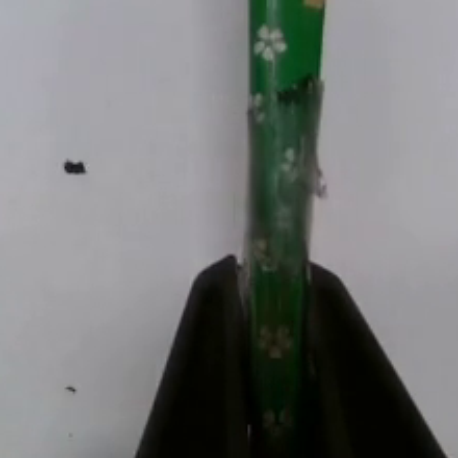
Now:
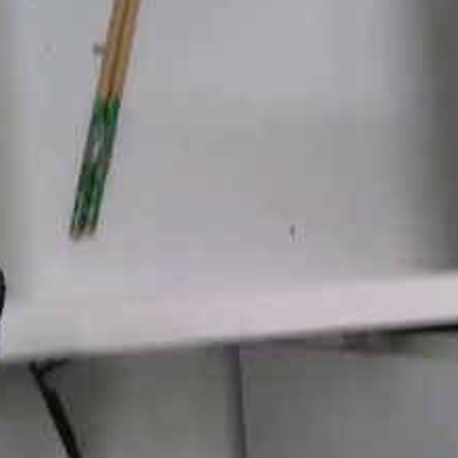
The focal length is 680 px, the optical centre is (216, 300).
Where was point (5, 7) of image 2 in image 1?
out of view
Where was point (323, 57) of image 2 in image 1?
out of view
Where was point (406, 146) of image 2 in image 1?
out of view
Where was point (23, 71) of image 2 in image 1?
out of view
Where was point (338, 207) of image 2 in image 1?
out of view
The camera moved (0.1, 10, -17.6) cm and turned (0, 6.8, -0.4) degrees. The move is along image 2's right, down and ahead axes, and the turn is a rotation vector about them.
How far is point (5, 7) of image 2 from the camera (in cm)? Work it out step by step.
Match in image 1: out of view, so can't triangulate
Estimated depth: about 35.2 cm
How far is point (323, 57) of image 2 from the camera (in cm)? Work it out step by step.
Match in image 1: out of view, so can't triangulate
Estimated depth: about 39.0 cm
